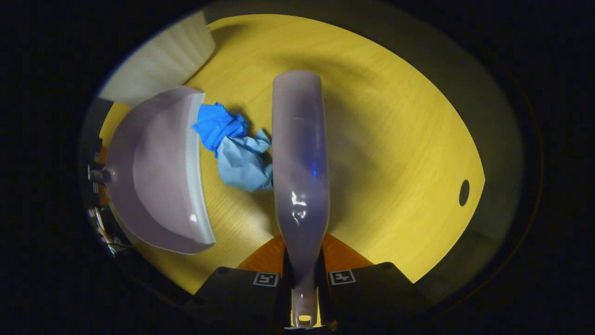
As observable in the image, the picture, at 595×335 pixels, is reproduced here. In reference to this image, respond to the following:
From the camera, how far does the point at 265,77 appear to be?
11.4 centimetres

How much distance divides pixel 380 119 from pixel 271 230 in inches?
5.95

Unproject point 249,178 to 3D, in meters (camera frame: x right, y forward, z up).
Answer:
(-0.033, 0.098, -0.006)

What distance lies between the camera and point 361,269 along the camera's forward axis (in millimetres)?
58

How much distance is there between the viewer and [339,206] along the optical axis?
0.118 metres

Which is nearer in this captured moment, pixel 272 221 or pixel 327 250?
pixel 327 250

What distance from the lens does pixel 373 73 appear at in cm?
11.2

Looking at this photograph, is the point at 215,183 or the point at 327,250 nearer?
the point at 327,250

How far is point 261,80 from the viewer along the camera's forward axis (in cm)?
11.4

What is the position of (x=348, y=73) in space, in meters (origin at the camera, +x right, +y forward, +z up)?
(0.051, 0.112, 0.112)

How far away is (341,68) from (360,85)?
1.16 inches

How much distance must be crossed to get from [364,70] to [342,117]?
0.078 metres

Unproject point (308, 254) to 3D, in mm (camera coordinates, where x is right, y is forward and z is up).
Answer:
(7, 85, -63)

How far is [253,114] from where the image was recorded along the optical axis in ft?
0.378

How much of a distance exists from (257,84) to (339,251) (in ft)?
0.563

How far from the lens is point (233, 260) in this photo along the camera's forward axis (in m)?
0.129

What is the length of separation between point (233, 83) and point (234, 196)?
12.7 centimetres

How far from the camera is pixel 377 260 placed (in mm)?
117

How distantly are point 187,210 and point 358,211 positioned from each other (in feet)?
0.585

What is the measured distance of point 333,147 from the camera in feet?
0.380
